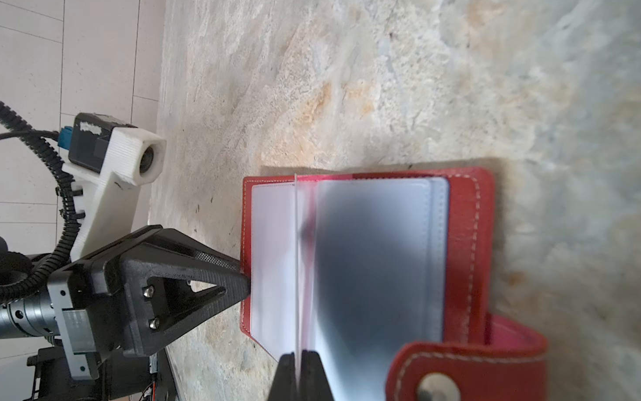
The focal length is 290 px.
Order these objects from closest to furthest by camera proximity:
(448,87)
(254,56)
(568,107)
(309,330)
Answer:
(568,107) < (448,87) < (309,330) < (254,56)

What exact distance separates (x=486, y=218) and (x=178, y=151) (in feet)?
1.43

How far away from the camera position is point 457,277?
0.323ft

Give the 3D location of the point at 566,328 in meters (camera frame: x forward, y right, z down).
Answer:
(0.080, 0.063, 0.031)

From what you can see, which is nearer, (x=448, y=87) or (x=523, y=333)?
(x=523, y=333)

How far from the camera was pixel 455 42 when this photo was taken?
107 millimetres

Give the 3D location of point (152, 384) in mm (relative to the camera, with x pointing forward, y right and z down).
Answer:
(417, -250, 254)

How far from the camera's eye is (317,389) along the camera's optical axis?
7.5 centimetres

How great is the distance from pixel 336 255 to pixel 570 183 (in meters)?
0.09

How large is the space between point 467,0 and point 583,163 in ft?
0.20

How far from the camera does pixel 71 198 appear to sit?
189 mm

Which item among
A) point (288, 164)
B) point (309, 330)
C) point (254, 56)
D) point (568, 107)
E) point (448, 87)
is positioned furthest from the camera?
point (254, 56)

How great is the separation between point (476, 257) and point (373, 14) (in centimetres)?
10.8

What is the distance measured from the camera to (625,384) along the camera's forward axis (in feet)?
0.24

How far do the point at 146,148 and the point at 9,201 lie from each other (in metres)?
0.60

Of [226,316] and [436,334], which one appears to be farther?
[226,316]

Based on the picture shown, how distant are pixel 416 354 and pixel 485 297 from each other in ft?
0.10

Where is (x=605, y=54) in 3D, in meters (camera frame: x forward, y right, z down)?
(0.078, 0.069, -0.033)

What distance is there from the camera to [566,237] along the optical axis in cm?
8.1

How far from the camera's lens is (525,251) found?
0.09m

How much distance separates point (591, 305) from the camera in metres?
0.08

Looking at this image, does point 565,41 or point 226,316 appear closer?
point 565,41

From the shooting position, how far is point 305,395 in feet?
0.25
